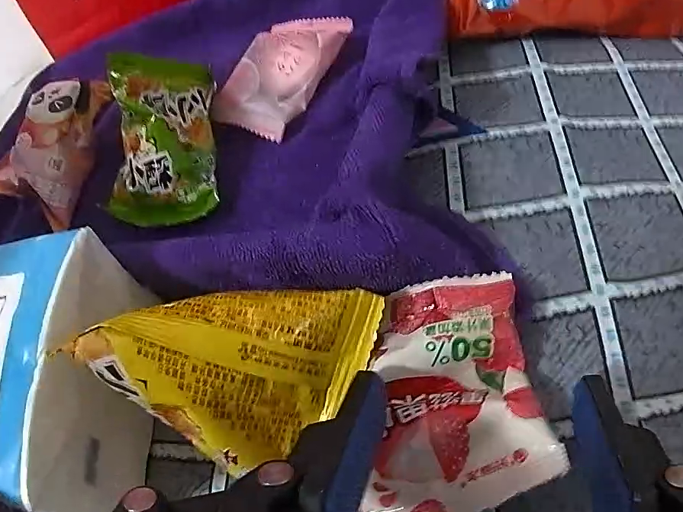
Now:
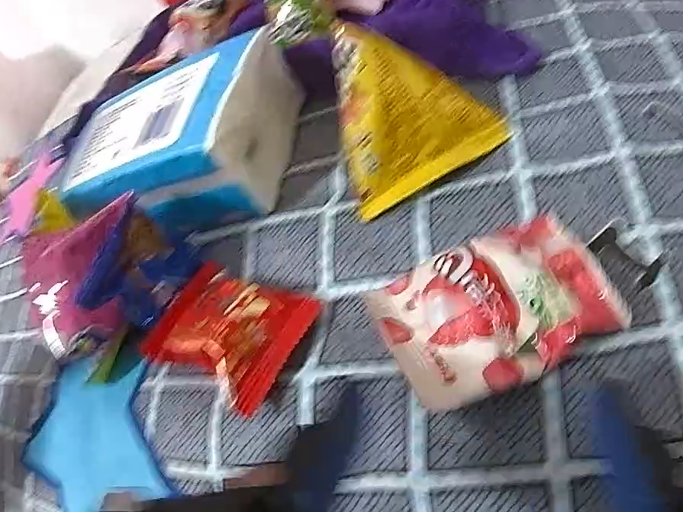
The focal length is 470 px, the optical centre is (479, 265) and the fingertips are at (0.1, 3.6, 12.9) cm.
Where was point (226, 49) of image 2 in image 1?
[36, 259]
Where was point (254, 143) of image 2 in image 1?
[95, 446]
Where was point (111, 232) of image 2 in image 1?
out of view
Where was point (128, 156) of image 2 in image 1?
out of view
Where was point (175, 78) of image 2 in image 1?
out of view
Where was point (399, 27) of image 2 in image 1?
[288, 260]
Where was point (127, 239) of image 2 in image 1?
out of view
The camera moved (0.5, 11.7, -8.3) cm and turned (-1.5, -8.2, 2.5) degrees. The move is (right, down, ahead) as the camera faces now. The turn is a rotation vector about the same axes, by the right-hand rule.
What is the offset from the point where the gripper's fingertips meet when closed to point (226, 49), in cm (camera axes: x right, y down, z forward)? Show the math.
Same point in image 1: (36, 259)
Lens distortion: too large to triangulate
Estimated depth: about 19.9 cm
Right of the camera: about -13.2 cm
Down from the camera: about -11.2 cm
Offset = (right, down, depth) - fingertips = (-13.2, -11.2, 19.9) - (0.1, 3.6, 12.9) = (-13.3, -14.8, 7.0) cm
Between the fingers? no
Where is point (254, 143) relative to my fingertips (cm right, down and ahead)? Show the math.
Same point in image 1: (95, 446)
Lens distortion: too large to triangulate
Estimated depth: about 19.6 cm
Right of the camera: about -10.5 cm
Down from the camera: about -5.7 cm
Offset = (right, down, depth) - fingertips = (-10.5, -5.7, 19.6) - (0.1, 3.6, 12.9) = (-10.6, -9.3, 6.7) cm
Between the fingers? no
